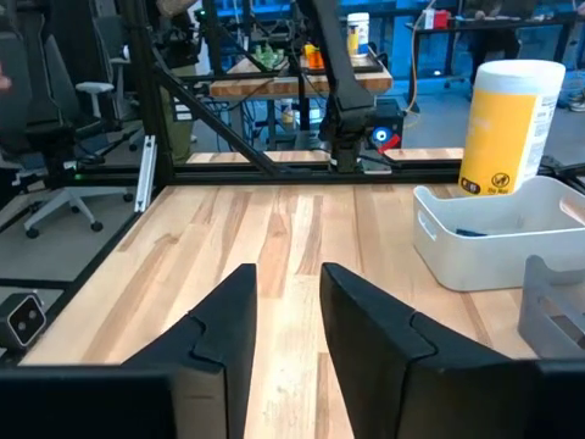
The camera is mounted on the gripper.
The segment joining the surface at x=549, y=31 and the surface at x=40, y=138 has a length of four hundred fifty-five centimetres.
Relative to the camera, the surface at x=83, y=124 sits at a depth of two hundred fifteen centimetres.
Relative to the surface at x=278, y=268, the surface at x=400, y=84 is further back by three hundred seventy centimetres.
